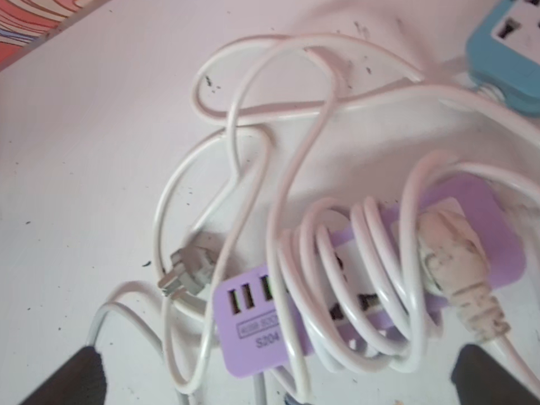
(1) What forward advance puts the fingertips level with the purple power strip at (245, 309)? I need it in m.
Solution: 0.09
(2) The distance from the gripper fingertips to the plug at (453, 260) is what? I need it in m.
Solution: 0.09
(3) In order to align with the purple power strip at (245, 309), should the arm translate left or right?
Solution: left
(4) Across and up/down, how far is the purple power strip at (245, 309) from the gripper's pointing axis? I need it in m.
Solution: left: 0.02, down: 0.08
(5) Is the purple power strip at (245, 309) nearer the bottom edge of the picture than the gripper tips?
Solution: no
